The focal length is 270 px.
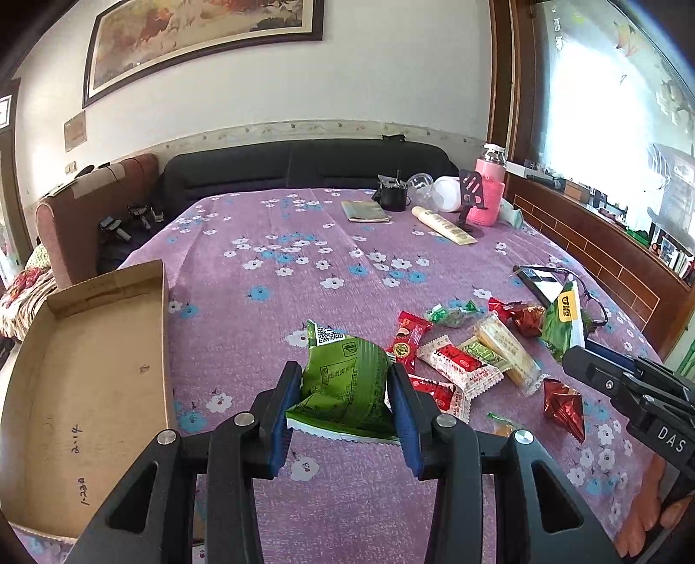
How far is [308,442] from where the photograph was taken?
16.0 centimetres

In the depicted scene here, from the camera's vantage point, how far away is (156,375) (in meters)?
0.183

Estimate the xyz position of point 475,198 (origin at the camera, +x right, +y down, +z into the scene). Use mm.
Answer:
(263, -202, 457)

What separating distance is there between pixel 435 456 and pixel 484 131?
2144 mm

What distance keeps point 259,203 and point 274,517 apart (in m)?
0.599

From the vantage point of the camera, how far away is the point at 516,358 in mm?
204

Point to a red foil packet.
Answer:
(564, 404)

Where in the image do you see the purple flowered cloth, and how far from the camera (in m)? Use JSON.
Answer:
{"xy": [269, 277], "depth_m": 0.318}

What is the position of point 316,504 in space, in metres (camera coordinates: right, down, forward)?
(-0.016, 0.122, 0.124)

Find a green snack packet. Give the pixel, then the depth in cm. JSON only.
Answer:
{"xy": [343, 382], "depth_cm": 9.8}

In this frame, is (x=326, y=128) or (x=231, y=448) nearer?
(x=231, y=448)

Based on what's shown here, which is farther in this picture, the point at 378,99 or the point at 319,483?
the point at 378,99

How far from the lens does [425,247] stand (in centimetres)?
39.8

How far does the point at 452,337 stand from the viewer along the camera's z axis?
0.248m

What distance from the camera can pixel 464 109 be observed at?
137.3 cm

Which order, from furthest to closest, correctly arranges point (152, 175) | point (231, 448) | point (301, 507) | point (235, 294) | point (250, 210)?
point (152, 175)
point (250, 210)
point (235, 294)
point (301, 507)
point (231, 448)

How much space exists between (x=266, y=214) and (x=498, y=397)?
508mm

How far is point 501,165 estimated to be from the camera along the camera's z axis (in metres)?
0.444

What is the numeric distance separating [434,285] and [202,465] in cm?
30.9

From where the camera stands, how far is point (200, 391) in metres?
0.184

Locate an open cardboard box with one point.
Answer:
(86, 368)
